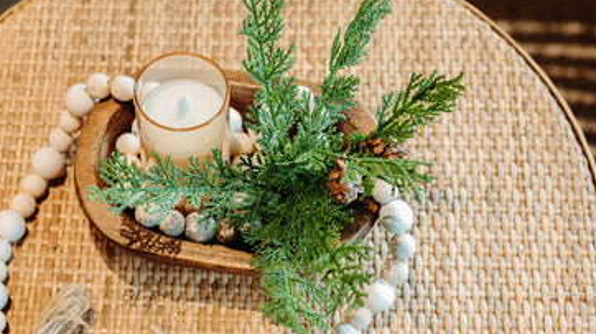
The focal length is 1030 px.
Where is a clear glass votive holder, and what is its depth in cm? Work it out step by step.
Pixel: (183, 107)
Opposite edges: (173, 53), (186, 167)
Apparent size = √((186 − 173)² + (167 − 53)²) = 115 px
Actual size ≈ 8.6 cm
Depth = focal length × actual size ÷ apparent size = 1030 × 8.6 ÷ 115 = 77.0 cm
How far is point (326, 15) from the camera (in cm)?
94.6
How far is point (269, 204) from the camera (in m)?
0.769
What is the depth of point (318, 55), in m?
0.927
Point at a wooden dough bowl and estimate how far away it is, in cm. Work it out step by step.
Pixel: (152, 239)
Opposite edges: (76, 183), (376, 206)
Apparent size = √((376 − 76)² + (206 − 183)²) = 301 px
Actual size ≈ 23.5 cm
Depth = focal length × actual size ÷ apparent size = 1030 × 23.5 ÷ 301 = 80.4 cm
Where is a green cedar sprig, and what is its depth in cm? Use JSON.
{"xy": [297, 165], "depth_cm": 75.8}
